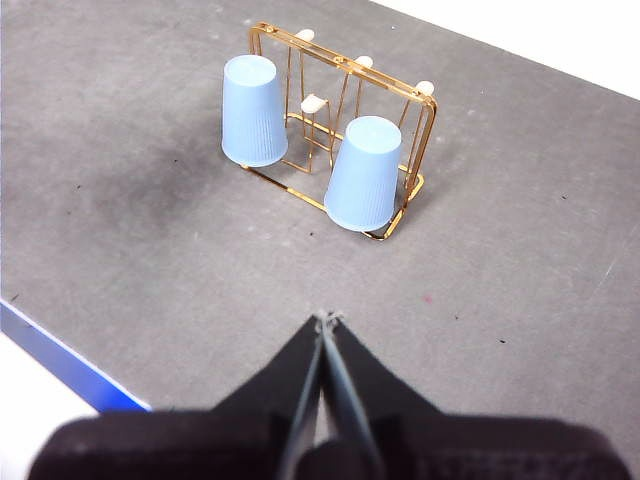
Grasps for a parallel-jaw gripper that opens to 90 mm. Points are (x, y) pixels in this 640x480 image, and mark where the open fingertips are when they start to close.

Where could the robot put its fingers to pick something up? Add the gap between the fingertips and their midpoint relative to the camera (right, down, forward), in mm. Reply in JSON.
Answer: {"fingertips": [[329, 90], [345, 74]], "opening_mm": 33, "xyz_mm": [10, -168, 485]}

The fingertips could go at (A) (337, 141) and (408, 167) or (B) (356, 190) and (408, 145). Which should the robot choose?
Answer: A

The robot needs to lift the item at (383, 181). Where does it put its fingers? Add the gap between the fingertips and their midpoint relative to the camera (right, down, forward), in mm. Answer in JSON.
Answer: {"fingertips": [[328, 155], [407, 170]], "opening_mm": 82, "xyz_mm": [41, -77, 462]}

